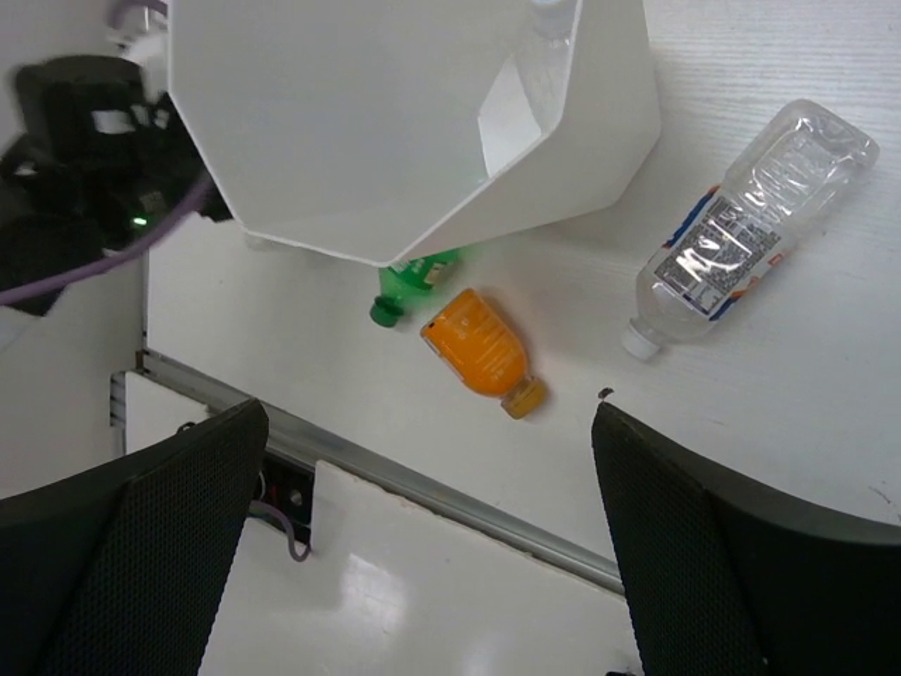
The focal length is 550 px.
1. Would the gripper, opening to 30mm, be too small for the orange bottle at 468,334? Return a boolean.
True
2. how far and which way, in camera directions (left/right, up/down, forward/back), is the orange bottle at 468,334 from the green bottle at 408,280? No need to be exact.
52mm right, 49mm down and 34mm back.
